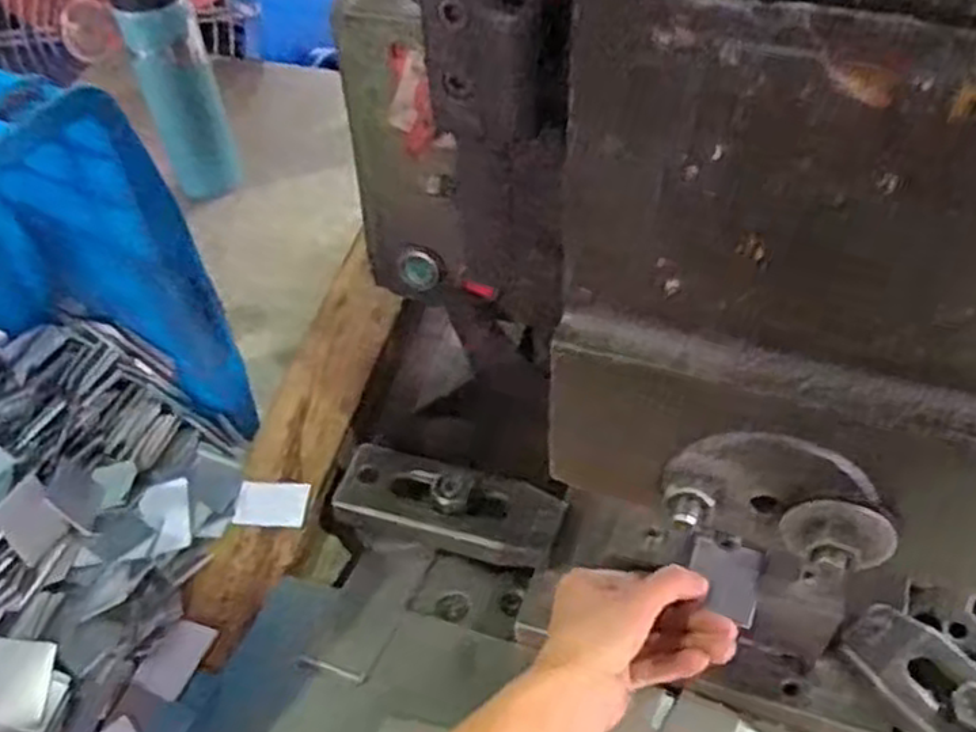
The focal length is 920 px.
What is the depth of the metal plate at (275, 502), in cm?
61.0
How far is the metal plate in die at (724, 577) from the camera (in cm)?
46.8
